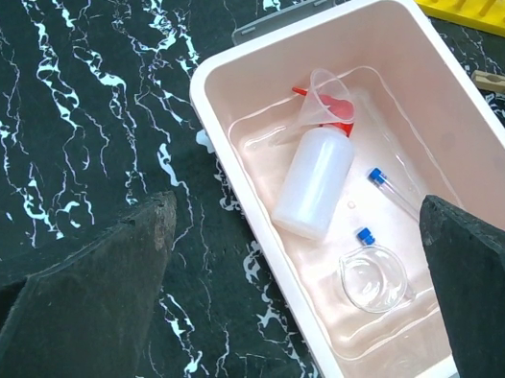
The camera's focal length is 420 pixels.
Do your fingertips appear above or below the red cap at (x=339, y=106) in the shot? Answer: Below
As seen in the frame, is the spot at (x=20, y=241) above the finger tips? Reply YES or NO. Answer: NO
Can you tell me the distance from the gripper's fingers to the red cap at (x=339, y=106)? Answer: 300 millimetres
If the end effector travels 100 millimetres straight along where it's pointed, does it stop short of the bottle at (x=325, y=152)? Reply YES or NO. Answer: YES
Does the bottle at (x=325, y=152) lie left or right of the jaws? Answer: Right
